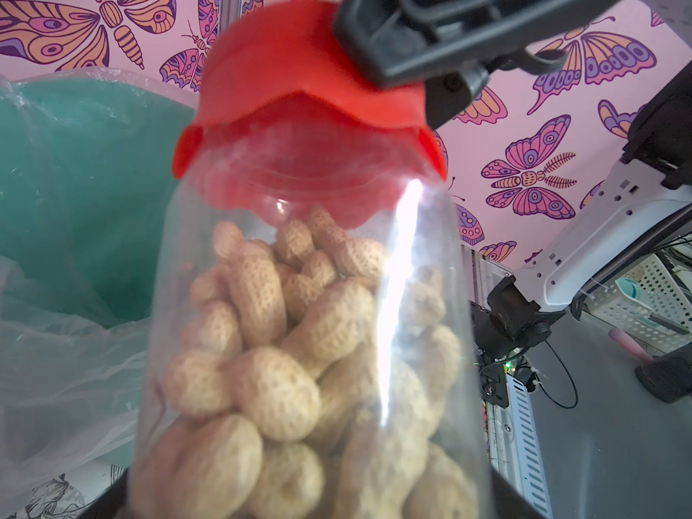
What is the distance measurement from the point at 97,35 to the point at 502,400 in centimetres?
84.1

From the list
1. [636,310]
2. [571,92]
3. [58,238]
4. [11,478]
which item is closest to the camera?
[11,478]

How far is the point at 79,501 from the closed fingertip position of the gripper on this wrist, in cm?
31.1

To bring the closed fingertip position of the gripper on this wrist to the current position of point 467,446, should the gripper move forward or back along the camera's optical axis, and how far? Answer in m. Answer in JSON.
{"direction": "back", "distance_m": 0.035}

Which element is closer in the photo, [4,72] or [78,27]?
[4,72]

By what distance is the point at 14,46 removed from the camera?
1.069 ft

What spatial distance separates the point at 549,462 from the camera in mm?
464

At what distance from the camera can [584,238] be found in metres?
0.39

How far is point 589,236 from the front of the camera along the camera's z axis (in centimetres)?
38.5

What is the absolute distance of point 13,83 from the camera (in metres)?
0.17

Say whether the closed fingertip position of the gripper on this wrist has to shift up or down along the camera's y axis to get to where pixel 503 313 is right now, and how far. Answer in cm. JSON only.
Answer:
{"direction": "down", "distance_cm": 3.1}

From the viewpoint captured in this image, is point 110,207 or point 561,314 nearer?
point 110,207

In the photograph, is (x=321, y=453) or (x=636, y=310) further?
(x=636, y=310)

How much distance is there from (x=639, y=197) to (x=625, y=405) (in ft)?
1.53

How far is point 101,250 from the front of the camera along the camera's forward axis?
0.29 meters

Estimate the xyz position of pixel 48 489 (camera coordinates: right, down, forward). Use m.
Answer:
(-0.267, 0.194, 0.234)

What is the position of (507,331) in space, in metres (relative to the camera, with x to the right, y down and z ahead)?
(0.254, 0.108, 0.502)

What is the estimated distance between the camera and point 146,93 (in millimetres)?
237

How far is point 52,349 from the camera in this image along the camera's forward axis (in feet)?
0.30

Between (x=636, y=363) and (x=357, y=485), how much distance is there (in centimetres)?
93.6

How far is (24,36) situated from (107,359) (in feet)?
1.69

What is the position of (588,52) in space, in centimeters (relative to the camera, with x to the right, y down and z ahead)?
(40.9, -33.2, 54.4)

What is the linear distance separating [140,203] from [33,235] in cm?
9.3

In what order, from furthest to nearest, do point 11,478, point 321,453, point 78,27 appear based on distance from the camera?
1. point 78,27
2. point 11,478
3. point 321,453

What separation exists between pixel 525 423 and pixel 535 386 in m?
0.09

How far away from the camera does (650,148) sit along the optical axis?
333mm

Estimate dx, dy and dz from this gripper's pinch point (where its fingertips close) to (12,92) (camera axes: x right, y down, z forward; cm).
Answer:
(-22.1, -15.8, 7.9)
